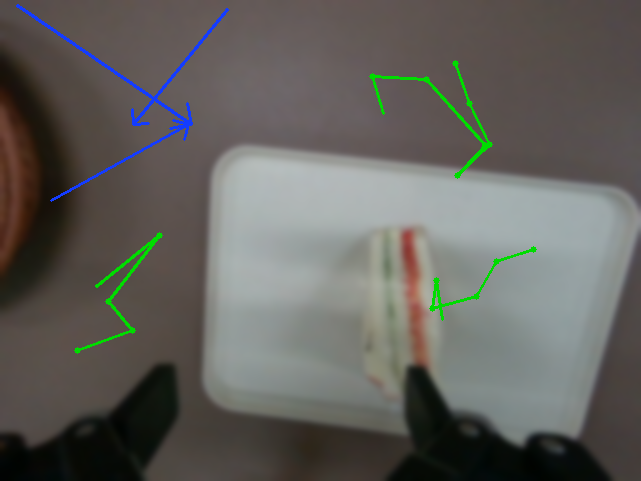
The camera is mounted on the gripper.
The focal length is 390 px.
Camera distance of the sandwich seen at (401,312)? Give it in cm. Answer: Roughly 31.2 centimeters
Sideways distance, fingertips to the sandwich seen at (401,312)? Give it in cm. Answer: 7.6 centimeters right
